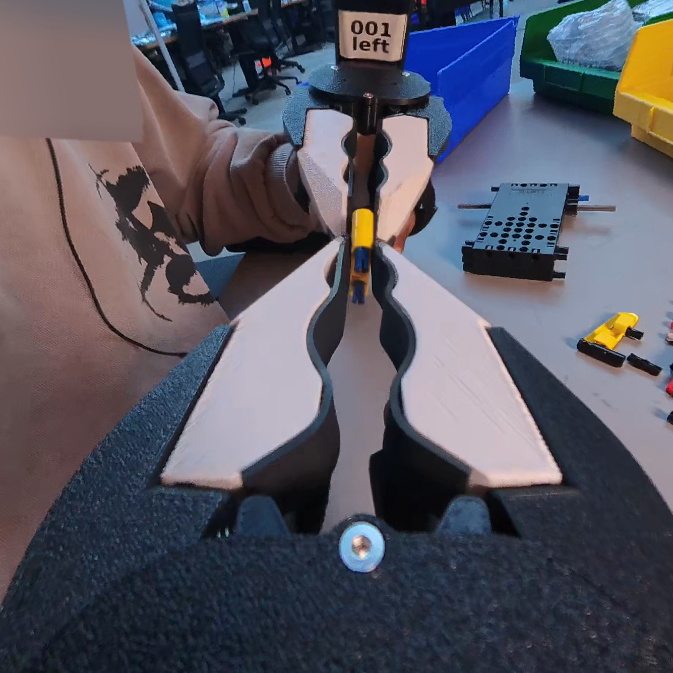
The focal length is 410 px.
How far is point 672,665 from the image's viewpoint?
0.146ft

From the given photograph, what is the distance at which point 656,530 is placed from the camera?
0.058m

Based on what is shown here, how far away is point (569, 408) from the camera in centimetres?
7.4

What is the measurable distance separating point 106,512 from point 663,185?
437 mm

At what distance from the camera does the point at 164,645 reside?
50 mm

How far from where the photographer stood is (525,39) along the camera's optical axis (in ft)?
1.680

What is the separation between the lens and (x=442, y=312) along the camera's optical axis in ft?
0.320

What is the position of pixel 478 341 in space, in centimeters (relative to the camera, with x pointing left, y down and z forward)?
(-3.2, 0.0, 8.9)

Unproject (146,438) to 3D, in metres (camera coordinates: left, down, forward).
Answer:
(0.032, 0.016, 0.075)

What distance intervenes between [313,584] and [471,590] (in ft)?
0.061

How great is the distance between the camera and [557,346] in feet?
0.785

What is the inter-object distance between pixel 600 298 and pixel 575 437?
0.232 meters

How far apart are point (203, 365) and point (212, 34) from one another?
5.031 m

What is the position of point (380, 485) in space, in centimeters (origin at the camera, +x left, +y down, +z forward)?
(-2.3, 7.2, 21.5)

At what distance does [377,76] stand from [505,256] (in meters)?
0.149

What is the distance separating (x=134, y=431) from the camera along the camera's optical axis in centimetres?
7.6

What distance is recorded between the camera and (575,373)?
224mm

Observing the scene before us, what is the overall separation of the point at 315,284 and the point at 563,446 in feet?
0.222
